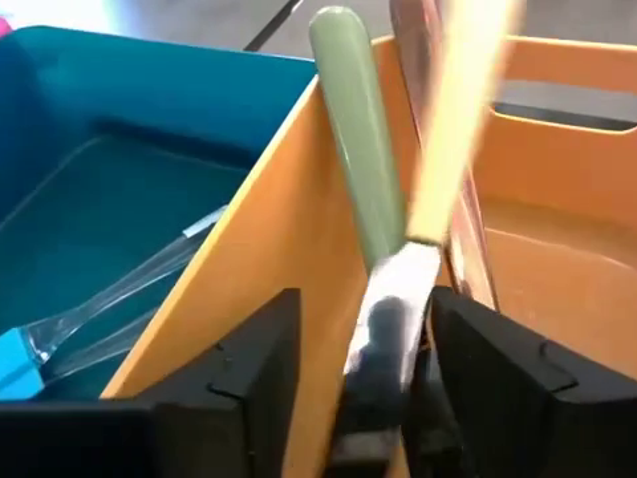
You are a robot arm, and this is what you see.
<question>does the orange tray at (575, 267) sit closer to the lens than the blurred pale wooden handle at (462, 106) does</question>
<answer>No.</answer>
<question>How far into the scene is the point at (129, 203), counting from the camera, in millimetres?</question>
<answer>227 millimetres.</answer>
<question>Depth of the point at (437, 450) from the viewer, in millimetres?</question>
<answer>92 millimetres.</answer>
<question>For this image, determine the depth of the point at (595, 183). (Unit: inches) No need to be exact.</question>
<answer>6 inches.</answer>
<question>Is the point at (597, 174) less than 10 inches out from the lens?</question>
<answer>Yes.</answer>
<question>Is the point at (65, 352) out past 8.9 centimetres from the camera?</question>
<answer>Yes.</answer>
